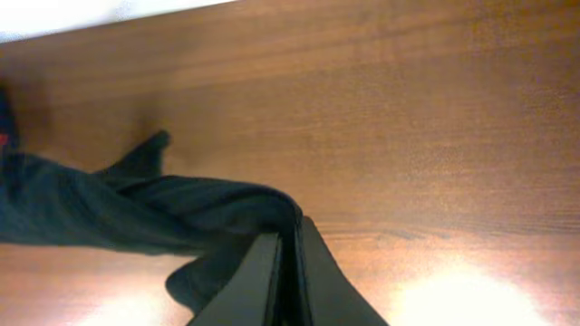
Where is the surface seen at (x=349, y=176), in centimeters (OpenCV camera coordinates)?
(9.7, 2.2, 46.3)

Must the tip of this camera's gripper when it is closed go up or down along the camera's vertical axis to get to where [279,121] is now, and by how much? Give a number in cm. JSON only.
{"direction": "up", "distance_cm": 10.2}

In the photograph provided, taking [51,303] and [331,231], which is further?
[51,303]

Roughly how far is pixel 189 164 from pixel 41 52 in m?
0.41

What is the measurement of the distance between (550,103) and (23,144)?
927mm

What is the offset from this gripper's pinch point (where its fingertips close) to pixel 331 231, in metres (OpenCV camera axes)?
(0.069, 0.074, 0.365)

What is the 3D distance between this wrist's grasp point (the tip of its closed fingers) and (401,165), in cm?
39.7

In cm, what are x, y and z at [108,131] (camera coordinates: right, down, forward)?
(-33.8, -5.7, 55.1)

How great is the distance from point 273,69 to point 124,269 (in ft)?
1.44

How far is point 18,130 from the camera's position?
58.9cm

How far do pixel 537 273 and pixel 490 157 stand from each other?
0.17 meters

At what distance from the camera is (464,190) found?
430 millimetres

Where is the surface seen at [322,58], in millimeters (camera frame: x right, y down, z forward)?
(58, -172, 488)

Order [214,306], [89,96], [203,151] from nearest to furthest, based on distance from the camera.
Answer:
[214,306]
[203,151]
[89,96]

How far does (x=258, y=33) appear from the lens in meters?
0.51

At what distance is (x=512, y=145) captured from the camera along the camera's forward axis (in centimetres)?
42.4

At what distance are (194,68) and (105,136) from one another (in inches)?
8.41

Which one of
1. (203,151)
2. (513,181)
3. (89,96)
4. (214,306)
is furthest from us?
(89,96)

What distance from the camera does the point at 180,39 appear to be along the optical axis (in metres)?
0.54

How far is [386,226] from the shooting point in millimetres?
446

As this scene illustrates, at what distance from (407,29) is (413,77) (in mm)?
80

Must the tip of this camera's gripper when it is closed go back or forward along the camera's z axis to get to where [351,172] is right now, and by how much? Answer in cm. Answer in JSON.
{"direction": "forward", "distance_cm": 36.8}

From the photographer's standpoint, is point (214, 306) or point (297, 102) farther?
point (297, 102)

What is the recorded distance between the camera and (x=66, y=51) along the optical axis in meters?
0.59

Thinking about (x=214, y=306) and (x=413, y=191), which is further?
(x=413, y=191)

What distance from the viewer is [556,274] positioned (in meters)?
0.40

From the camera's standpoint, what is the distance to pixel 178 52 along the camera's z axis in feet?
1.77
